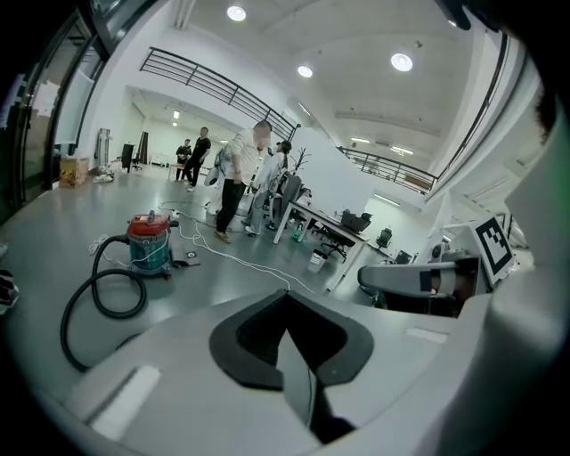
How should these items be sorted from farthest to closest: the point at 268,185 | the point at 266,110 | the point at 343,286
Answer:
the point at 266,110, the point at 268,185, the point at 343,286

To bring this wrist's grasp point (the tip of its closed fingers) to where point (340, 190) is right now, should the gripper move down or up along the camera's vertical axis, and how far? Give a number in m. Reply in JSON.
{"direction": "up", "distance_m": 1.209}

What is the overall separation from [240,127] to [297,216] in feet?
12.64

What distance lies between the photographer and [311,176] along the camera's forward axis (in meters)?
4.79

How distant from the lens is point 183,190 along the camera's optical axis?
2.94 meters

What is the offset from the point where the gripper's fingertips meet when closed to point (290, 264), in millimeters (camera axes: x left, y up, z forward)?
(-77, -484, 1708)

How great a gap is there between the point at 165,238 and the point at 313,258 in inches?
64.05

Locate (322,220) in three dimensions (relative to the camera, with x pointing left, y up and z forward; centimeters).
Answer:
(-48.6, 6.3, 167.4)

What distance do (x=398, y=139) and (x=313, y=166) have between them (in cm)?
531.4

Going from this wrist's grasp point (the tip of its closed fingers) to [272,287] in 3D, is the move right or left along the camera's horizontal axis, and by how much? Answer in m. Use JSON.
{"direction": "left", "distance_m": 0.124}

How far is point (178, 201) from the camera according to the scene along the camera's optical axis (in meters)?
2.19

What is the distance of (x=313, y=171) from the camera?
15.560 ft

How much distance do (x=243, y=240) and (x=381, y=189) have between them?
579.1 centimetres

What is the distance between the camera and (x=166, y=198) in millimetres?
2077

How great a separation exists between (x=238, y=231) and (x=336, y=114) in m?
8.12

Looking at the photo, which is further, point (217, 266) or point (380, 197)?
point (380, 197)

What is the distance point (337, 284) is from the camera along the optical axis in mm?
1747

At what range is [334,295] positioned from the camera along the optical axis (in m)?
1.49

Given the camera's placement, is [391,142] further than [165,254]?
Yes

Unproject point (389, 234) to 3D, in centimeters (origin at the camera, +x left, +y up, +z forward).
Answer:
(-463.2, -41.4, 505.2)

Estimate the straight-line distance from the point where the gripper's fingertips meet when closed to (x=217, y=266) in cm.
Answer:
133.1

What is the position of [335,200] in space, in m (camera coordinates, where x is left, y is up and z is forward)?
(-1.669, 0.809, 4.237)

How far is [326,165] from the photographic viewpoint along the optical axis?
442.6 cm

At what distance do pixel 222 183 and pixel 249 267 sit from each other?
5.423 feet

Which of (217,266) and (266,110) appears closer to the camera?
(217,266)

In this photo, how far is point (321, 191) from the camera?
4.55 m

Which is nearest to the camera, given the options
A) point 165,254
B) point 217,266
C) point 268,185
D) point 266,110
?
point 165,254
